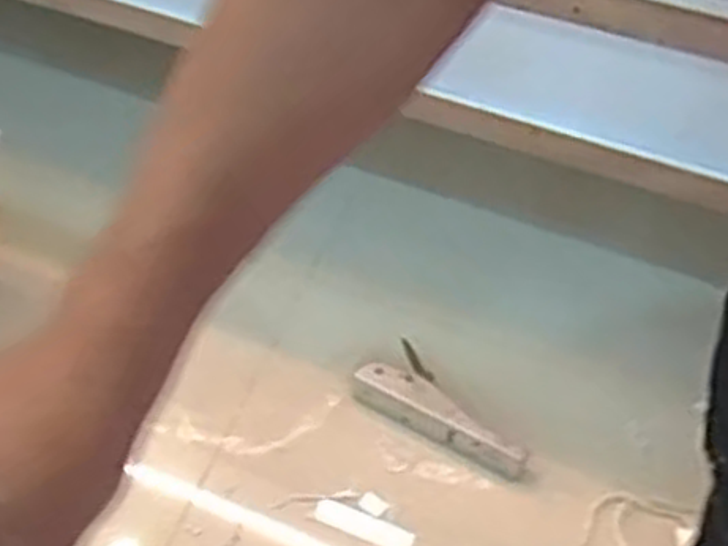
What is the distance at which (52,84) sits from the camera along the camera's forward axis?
1.452 metres

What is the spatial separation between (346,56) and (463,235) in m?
0.943

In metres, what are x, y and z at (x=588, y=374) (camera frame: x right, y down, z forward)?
(0.252, 0.114, 1.248)

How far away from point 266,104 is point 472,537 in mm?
887

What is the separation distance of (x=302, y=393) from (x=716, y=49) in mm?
564

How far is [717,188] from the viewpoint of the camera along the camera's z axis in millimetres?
1143

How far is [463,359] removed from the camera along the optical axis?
1.252 metres

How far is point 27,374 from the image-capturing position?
1.227 feet

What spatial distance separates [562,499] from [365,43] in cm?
91.6

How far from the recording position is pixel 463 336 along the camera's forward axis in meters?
1.260

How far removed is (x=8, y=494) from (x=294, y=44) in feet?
0.616

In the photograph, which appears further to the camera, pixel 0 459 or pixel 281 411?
pixel 281 411

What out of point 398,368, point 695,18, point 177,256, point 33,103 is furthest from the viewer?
point 33,103

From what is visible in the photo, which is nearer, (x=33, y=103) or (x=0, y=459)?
(x=0, y=459)

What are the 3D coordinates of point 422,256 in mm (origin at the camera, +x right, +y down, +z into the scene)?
(67, -21, 1273)

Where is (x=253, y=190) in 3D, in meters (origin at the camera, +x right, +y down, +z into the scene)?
(-0.039, -0.029, 0.360)

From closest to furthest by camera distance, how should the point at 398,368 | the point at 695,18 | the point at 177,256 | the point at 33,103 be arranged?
the point at 177,256 → the point at 695,18 → the point at 398,368 → the point at 33,103

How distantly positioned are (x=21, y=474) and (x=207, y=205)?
0.388 ft

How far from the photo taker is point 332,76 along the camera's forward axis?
13.75 inches

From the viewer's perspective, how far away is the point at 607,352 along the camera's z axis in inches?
49.33

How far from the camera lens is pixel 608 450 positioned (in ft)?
3.954

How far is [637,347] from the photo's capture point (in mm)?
1258

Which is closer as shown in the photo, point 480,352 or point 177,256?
point 177,256
